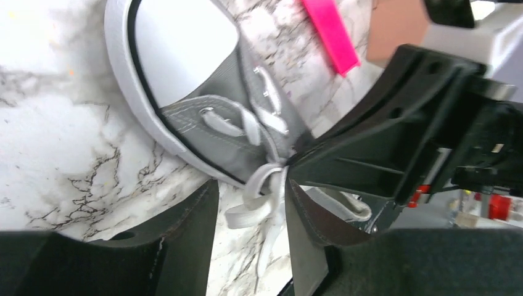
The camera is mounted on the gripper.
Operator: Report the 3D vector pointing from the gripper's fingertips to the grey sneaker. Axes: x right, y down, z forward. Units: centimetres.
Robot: (-2.3, -4.5, 0.6)
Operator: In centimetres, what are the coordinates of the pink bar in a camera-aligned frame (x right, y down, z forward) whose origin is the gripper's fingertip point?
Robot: (6.7, -14.7, 10.7)
